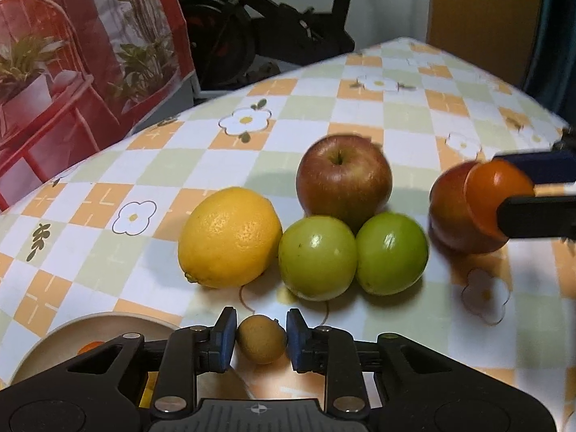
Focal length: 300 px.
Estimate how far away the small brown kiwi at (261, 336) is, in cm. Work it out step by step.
True size: about 2.5 cm
Opposite edges: (261, 314), (261, 365)
Size in the image = 365 - 314 = 51 px
Distance = focal length * true size / size in the image = 300 * 2.5 / 51 = 14.7 cm
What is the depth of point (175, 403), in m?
0.060
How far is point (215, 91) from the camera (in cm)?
119.6
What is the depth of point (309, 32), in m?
0.870
